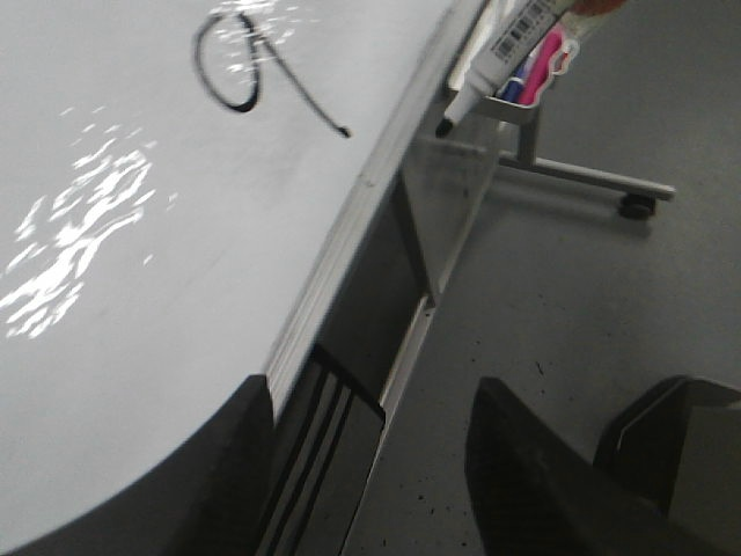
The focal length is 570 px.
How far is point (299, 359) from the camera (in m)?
0.295
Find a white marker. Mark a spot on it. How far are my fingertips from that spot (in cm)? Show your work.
Where the fingertips would meet: at (369, 417), depth: about 11.6 cm
White marker: at (488, 66), depth: about 20.1 cm
Forward = object depth - fingertip depth = 20.1 - 11.6 = 8.5 cm
Right of the fingertips: about 4.1 cm
Down from the fingertips: about -9.9 cm
Straight-line distance = sqrt(forward^2 + right^2 + down^2) = sqrt(8.5^2 + 4.1^2 + (-9.9)^2) = 13.7 cm
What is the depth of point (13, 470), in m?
0.224
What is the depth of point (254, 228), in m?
0.289
